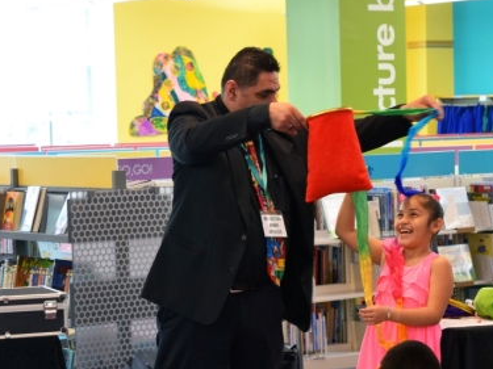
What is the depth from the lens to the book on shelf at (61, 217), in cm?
1068.2
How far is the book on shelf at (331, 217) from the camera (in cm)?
1339.5
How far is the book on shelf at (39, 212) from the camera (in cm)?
1115.8
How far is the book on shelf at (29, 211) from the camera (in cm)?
1125.4
